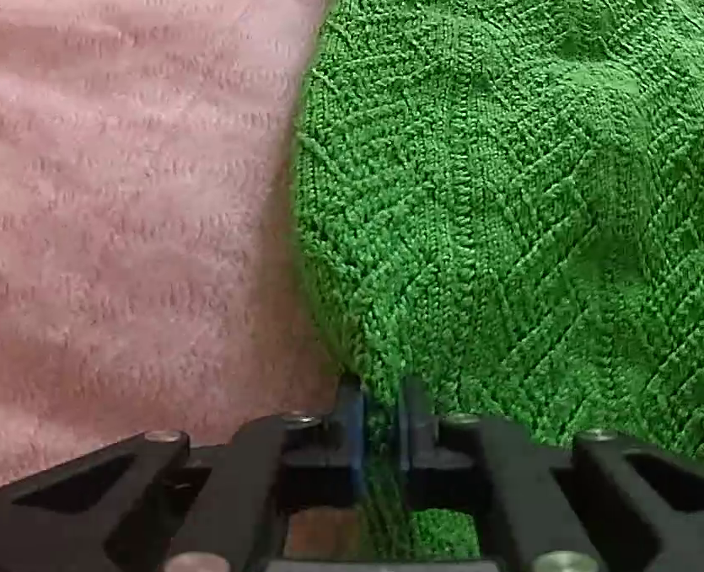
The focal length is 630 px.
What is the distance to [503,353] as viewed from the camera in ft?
0.712

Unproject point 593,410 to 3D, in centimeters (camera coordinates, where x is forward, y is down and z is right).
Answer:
(21.8, 4.8, 8.9)

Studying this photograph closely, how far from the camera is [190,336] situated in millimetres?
210

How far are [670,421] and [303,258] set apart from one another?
0.155 meters

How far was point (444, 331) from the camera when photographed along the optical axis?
0.211m

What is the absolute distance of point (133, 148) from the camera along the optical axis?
0.775 feet

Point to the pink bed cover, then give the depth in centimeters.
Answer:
(5, 81), 24.1 centimeters

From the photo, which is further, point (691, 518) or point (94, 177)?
point (94, 177)

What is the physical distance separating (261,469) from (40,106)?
218 mm

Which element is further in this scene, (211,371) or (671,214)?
(671,214)

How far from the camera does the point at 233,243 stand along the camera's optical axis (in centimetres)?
22.7

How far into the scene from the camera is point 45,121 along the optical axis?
0.769 feet

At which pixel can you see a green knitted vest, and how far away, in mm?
[612, 173], 250 mm

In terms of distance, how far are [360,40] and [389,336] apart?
149 millimetres

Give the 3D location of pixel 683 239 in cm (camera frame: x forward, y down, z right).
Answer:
(24.9, -1.8, 14.6)

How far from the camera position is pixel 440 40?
0.935ft

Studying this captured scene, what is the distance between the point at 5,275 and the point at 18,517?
16.2cm

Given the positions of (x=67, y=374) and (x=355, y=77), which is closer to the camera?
(x=67, y=374)

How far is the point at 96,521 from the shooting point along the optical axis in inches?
2.75
